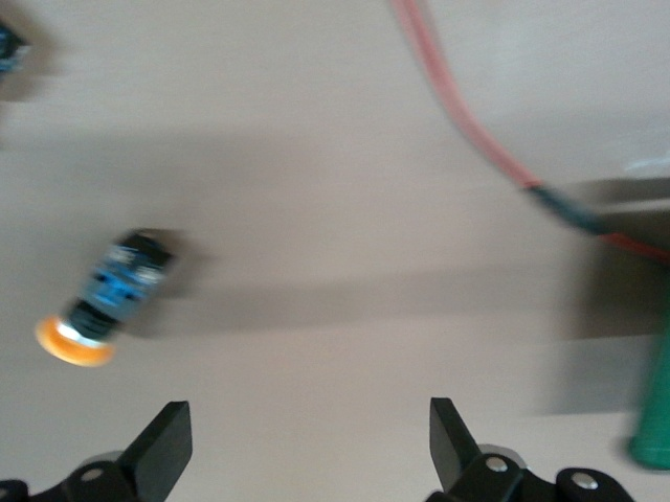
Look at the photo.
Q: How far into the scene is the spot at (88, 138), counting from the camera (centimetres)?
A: It's roughly 22.7 centimetres from the lens.
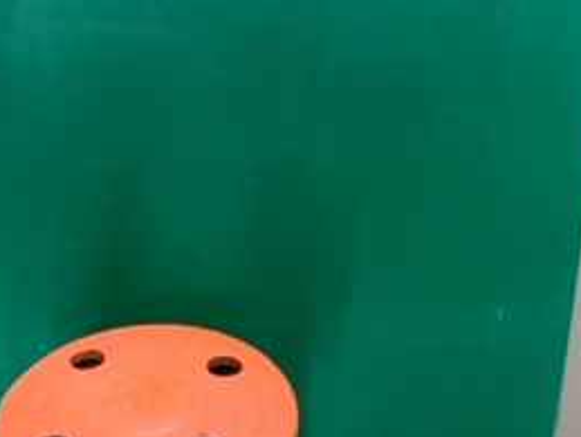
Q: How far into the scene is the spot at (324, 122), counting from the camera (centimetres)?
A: It's roughly 18.0 centimetres from the lens.
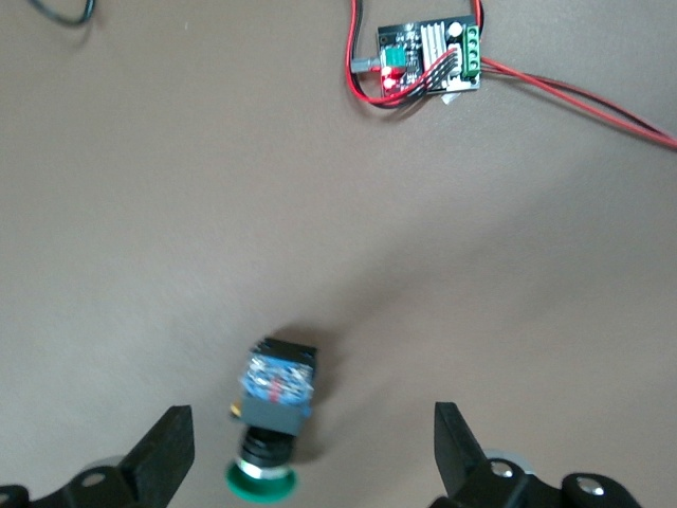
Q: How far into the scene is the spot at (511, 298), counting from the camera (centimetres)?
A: It's roughly 22.1 centimetres from the lens.
